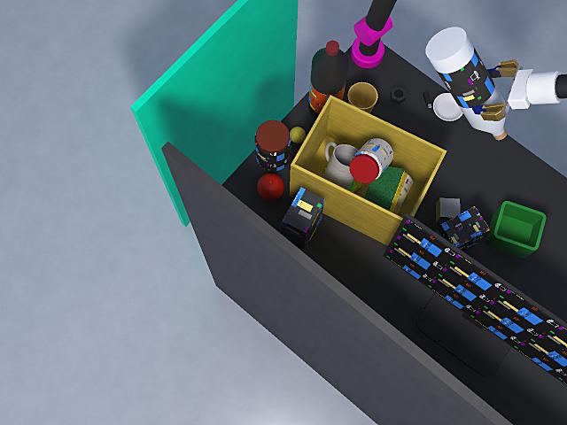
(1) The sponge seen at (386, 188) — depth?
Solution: 1.78 m
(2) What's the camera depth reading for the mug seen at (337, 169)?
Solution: 1.73 m
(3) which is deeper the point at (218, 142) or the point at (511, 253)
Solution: the point at (218, 142)
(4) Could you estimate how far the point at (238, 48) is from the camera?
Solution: 2.07 m
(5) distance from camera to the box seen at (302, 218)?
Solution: 1.70 m
